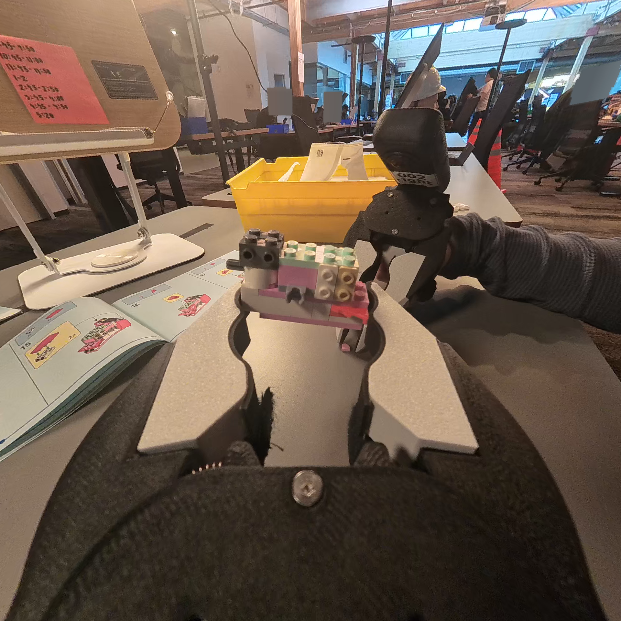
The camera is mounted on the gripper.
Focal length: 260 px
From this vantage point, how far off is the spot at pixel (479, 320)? 270mm
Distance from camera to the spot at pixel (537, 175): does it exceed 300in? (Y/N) N
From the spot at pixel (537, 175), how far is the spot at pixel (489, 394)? 5577mm
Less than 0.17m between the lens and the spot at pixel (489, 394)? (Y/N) Y
